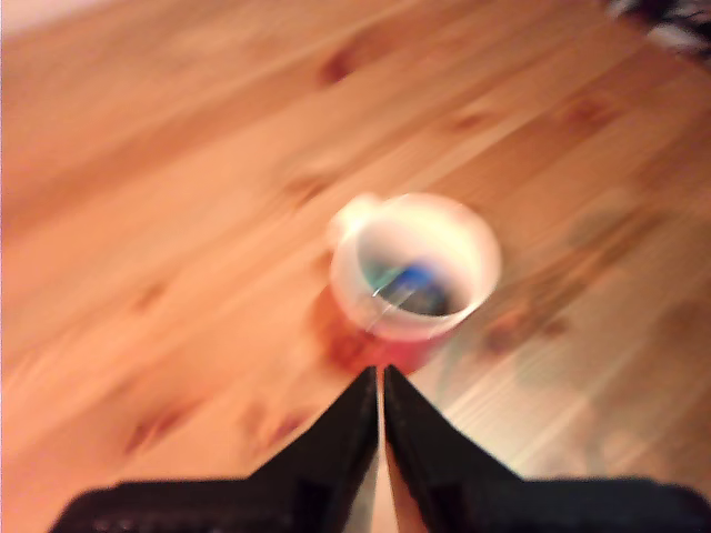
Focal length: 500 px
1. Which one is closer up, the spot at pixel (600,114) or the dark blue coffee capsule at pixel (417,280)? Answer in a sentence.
Pretty sure it's the dark blue coffee capsule at pixel (417,280).
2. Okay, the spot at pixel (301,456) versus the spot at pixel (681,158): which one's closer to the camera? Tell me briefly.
The spot at pixel (301,456), by the look of it.
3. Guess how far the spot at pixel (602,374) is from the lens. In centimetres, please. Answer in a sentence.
I'd estimate 33 cm.
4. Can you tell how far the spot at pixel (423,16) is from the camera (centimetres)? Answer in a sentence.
The spot at pixel (423,16) sits about 51 cm away.
